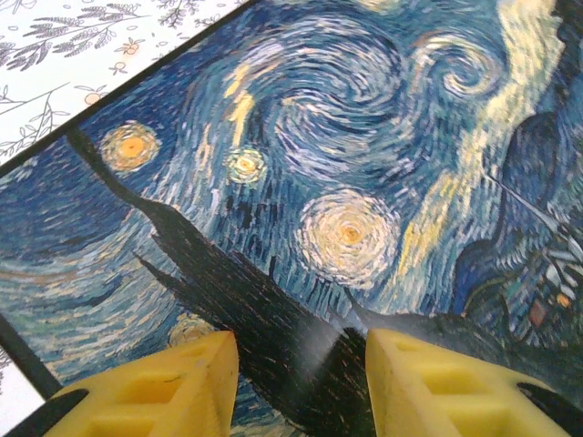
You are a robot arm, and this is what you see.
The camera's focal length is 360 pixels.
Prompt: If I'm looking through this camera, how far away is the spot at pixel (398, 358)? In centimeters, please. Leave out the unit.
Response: 7.3

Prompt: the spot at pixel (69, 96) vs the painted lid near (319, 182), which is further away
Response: spot at pixel (69, 96)

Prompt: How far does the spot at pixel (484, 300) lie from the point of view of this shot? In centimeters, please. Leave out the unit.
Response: 10.2

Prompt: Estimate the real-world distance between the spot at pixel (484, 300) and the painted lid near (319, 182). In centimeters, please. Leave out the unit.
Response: 5.9

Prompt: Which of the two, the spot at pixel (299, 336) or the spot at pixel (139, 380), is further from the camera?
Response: spot at pixel (299, 336)

